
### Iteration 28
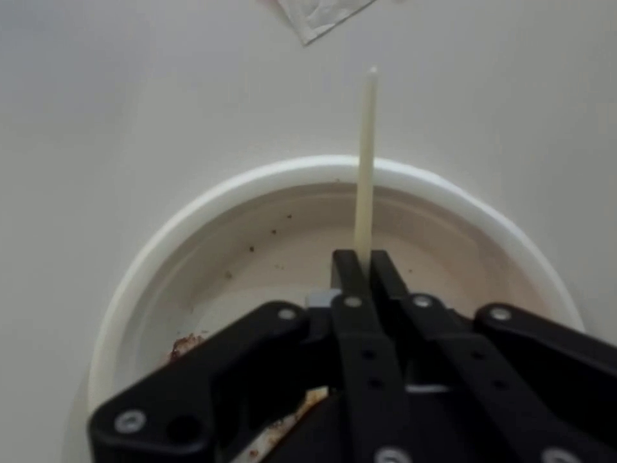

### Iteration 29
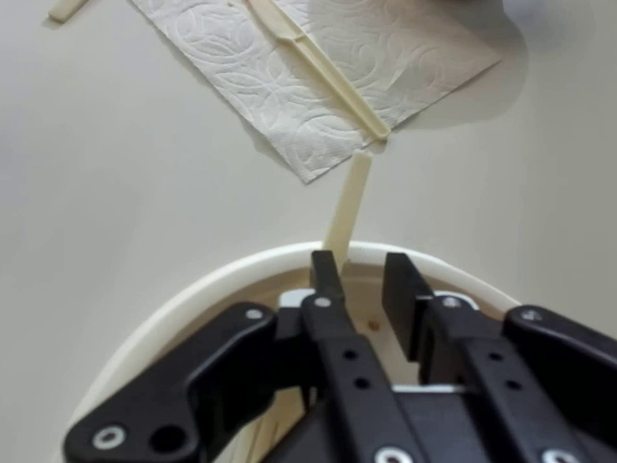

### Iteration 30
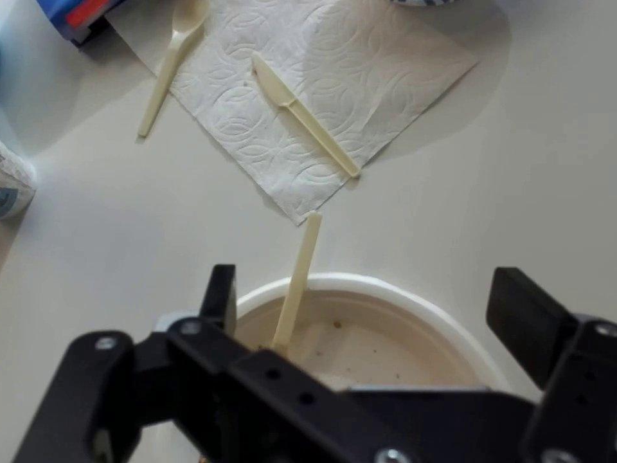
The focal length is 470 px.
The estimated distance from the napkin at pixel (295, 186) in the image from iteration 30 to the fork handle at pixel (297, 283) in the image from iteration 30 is 7.8 cm.
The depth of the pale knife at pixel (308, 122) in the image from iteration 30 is 36.4 cm.
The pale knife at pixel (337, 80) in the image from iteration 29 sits 27.4 cm from the camera.
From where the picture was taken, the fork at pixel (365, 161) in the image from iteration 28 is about 17.6 cm away.
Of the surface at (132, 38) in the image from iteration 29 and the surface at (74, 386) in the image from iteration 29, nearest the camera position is the surface at (74, 386) in the image from iteration 29.
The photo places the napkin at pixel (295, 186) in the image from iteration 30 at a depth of 35.3 cm.
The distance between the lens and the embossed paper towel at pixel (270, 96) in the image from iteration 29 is 26.0 cm.
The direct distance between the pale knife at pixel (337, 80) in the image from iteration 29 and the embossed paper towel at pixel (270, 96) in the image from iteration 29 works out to 4.2 cm.
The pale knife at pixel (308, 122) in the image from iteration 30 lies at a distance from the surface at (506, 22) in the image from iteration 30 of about 16.1 cm.
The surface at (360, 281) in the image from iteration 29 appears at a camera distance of 19.2 cm.
